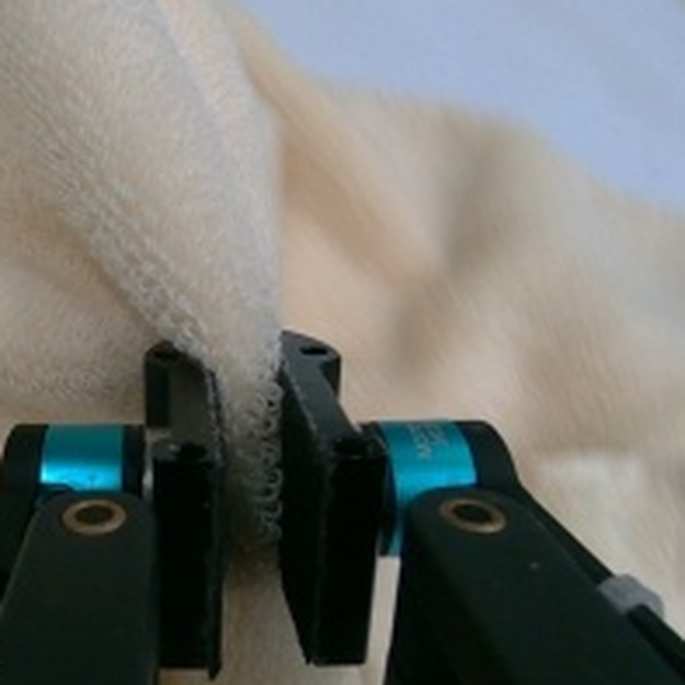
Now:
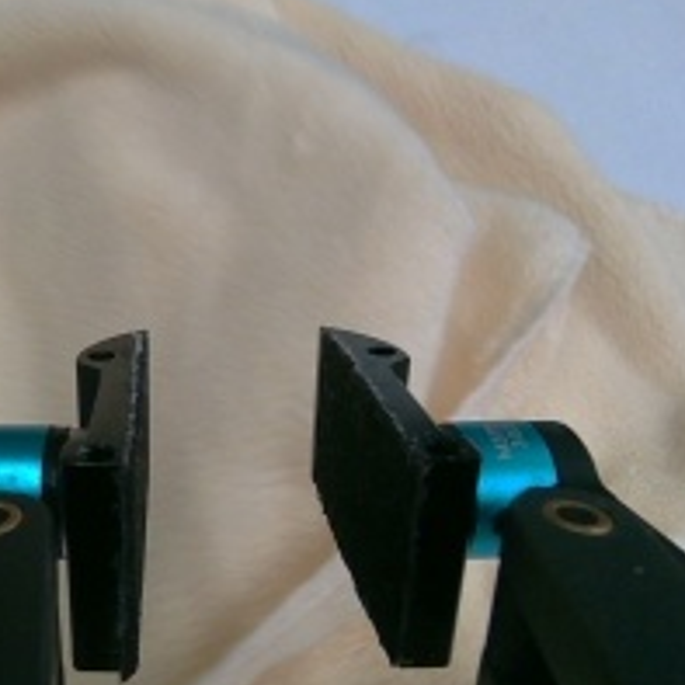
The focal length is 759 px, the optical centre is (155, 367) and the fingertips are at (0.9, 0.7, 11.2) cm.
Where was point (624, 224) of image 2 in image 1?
[334, 120]
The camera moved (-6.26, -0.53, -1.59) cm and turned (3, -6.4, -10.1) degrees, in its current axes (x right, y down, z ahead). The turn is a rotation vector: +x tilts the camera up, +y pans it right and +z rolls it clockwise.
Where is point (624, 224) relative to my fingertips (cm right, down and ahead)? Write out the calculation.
In image 1: (334, 120)
Lens distortion: small
Corrected for the turn = (334, 120) rotated by (-3, 6.4, 10.1) degrees = (461, 198)
Parallax in x = 461 - 624 = -163 px
Pixels from centre = 461 - 155 = 306 px
Depth = (focal length × move right - pixels from centre × move ahead) / parallax = (759 × (-6.26) - 306 × (-1.59)) / (-163) = (-4751.34 - (-486.54)) / (-163) = -4264.8 / (-163) = 26.2 cm
Right of the camera ≈ 16.4 cm
Down from the camera ≈ -5.0 cm
From the fingertips = (right, down, depth) - fingertips = (16.4, -5.0, 26.2) - (0.9, 0.7, 11.2) = (15.5, -5.7, 15.0) cm
Would the fingertips close on that exact spot? no
